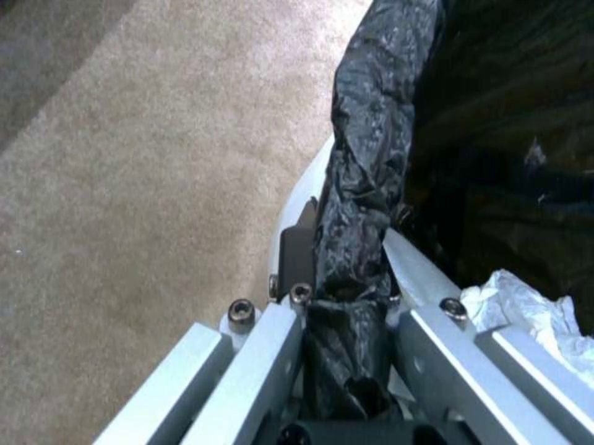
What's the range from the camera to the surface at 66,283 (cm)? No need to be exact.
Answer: approx. 38 cm
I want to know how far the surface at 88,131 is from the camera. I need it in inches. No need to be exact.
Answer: approx. 18 in
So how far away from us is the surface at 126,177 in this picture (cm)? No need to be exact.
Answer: approx. 45 cm
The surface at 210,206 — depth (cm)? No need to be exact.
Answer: approx. 47 cm
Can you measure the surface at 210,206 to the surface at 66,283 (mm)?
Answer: approx. 198 mm
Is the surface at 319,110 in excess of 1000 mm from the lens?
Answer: no
